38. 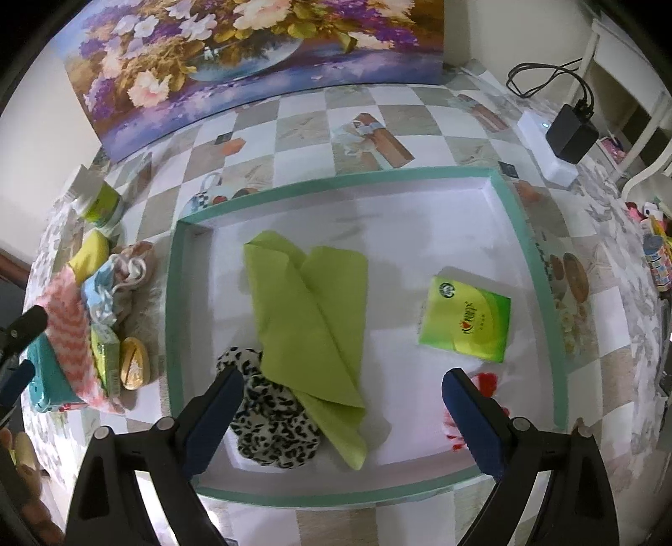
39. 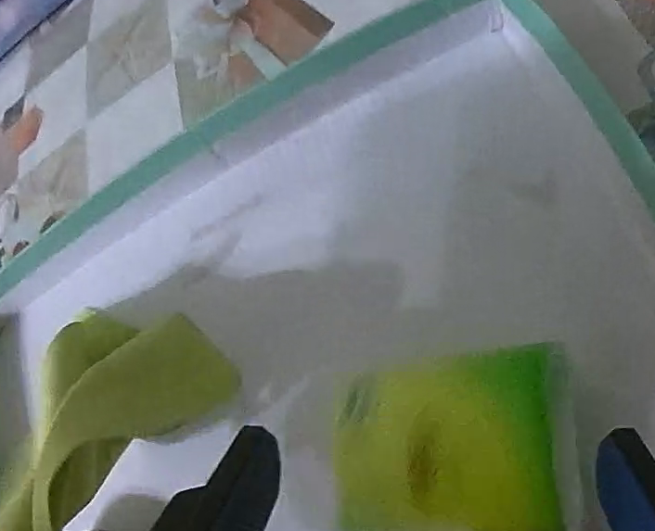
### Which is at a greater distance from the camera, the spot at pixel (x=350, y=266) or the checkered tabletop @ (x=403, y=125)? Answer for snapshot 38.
the checkered tabletop @ (x=403, y=125)

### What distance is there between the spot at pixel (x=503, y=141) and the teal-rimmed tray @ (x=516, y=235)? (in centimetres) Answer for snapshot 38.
15.8 cm

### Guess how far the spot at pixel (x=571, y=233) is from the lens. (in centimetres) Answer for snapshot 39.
16.5 cm

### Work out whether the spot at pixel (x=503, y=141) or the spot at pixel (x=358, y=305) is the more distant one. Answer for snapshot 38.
the spot at pixel (x=503, y=141)

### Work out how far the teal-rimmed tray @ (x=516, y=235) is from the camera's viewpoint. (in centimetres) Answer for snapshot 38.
18.0 cm

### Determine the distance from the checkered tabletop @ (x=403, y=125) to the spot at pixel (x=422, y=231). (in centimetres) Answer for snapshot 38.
14.6 cm

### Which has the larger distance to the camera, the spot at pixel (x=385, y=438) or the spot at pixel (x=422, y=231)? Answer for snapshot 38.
the spot at pixel (x=422, y=231)

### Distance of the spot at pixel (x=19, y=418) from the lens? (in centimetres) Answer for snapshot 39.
24.8 cm

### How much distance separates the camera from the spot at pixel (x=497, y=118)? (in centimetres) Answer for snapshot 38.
24.5 cm

